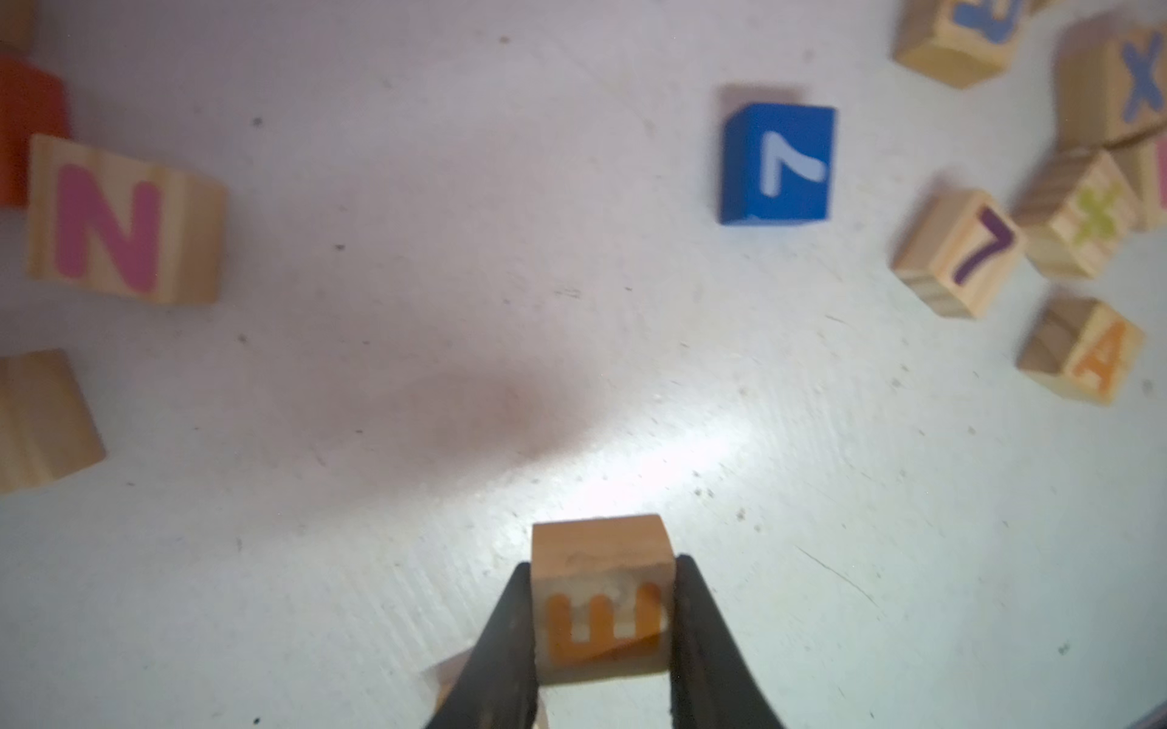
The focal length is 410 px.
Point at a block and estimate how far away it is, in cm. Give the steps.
Position in the image: (123, 219)
Endpoints: (110, 293), (136, 160)
Apparent size = sqrt((136 - 110)^2 + (293 - 160)^2) = 136 px
True size ≈ 2.9 cm
Distance from the camera = focal length * true size / apparent size = 410 * 2.9 / 136 = 8.7 cm
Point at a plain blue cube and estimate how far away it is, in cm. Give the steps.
Position in the image: (780, 138)
Endpoints: (723, 163), (831, 167)
Apparent size = sqrt((831 - 723)^2 + (167 - 163)^2) = 108 px
True size ≈ 3.1 cm
Distance from the camera = focal length * true size / apparent size = 410 * 3.1 / 108 = 11.8 cm
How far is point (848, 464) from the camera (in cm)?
15.8
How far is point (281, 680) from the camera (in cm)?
13.2
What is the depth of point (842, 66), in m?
0.132
